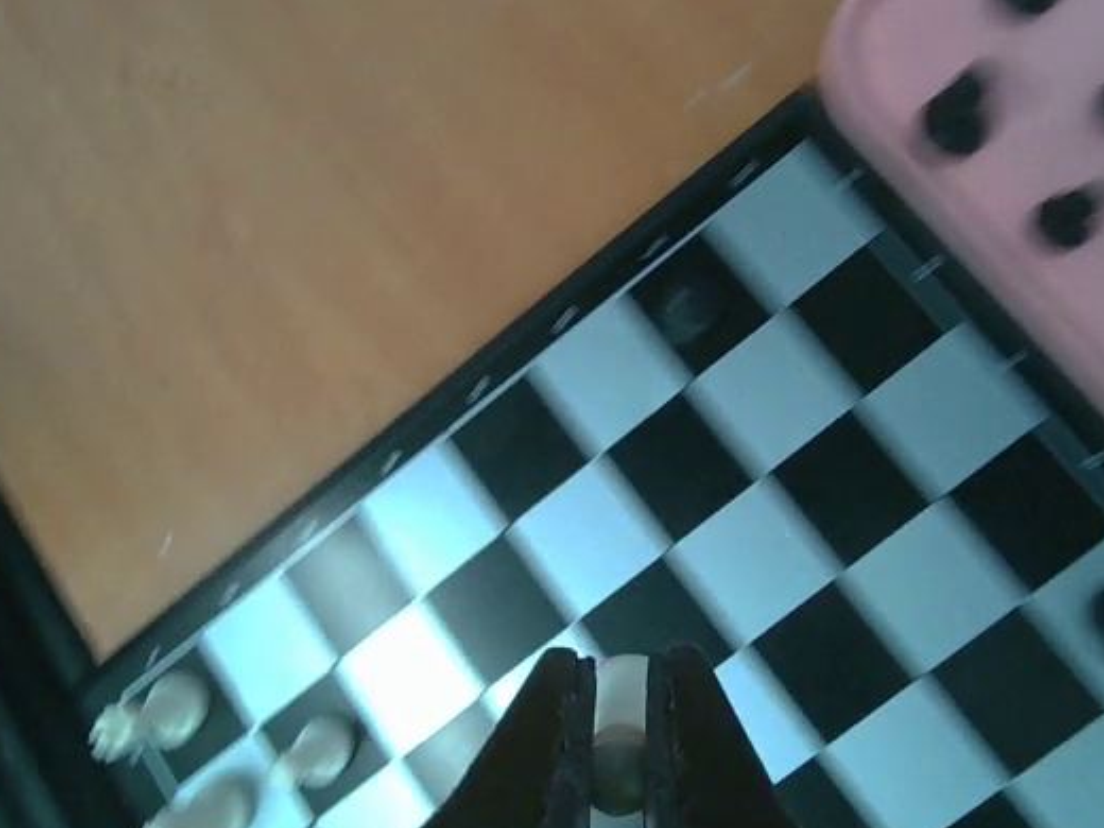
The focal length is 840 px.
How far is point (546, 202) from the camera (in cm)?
25.4
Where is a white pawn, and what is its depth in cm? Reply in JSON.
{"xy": [164, 720], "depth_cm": 23.0}
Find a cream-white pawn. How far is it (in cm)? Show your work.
Position in the image: (321, 752)
Edge pixels: (296, 740), (339, 774)
Apparent size = sqrt((339 - 296)**2 + (774 - 740)**2) = 55 px
Actual size ~ 1.5 cm
Depth = focal length * actual size / apparent size = 840 * 1.5 / 55 = 22.9 cm
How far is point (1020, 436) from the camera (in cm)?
20.9
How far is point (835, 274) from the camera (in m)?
0.22
